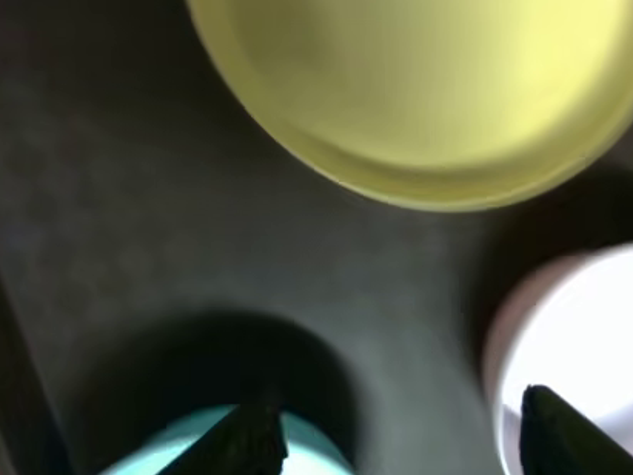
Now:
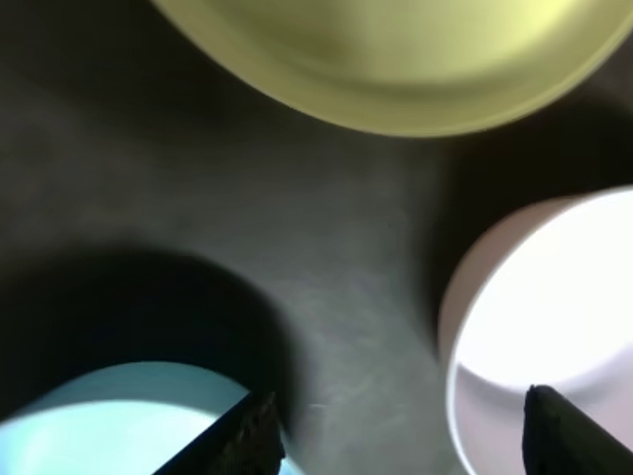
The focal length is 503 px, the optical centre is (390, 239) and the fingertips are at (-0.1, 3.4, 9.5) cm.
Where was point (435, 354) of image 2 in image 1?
[481, 397]
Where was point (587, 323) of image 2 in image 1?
[617, 364]
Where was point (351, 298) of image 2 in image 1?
[406, 349]
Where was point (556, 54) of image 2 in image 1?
[565, 137]
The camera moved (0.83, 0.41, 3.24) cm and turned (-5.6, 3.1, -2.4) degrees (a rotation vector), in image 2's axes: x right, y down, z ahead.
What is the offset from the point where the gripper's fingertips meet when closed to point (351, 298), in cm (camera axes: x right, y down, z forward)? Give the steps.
Same point in image 1: (406, 349)
Lens distortion: small
With the camera's turn undone = (406, 349) rotated by (5.6, -3.1, 2.4) degrees = (375, 298)
Disparity in x = 375 − 351 = 24 px
Pixels from centre = 375 − 390 = -15 px
Depth = (focal length × move right − pixels from centre × move ahead) / disparity = (503 × 0.83 − (-15) × 3.24) / 24 = (417.49 − (-48.6)) / 24 = 466.09 / 24 = 19.4 cm
Right of the camera = (x − centre x) × depth / focal length = (351 − 390) × 19.4 / 503 = -1.5 cm
Down from the camera = (y − centre y) × depth / focal length = (298 − 239) × 19.4 / 503 = 2.3 cm
Offset = (right, down, depth) − fingertips = (-1.5, 2.3, 19.4) − (-0.1, 3.4, 9.5) = (-1.4, -1.1, 9.9) cm
Between the fingers? no
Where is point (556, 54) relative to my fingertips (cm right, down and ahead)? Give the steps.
Same point in image 1: (565, 137)
Lens distortion: small
With the camera's turn undone = (565, 137) rotated by (5.6, -3.1, 2.4) degrees = (544, 94)
Disparity in y = 94 − 54 = 40 px
Pixels from centre = 94 − 239 = -145 px
Depth = (focal length × move down − pixels from centre × move ahead) / disparity = (503 × 0.41 − (-145) × 3.24) / 40 = (206.23 − (-469.8)) / 40 = 676.03 / 40 = 16.9 cm
Right of the camera = (x − centre x) × depth / focal length = (556 − 390) × 16.9 / 503 = 5.6 cm
Down from the camera = (y − centre y) × depth / focal length = (54 − 239) × 16.9 / 503 = -6.2 cm
Offset = (right, down, depth) − fingertips = (5.6, -6.2, 16.9) − (-0.1, 3.4, 9.5) = (5.7, -9.6, 7.4) cm
Between the fingers? no
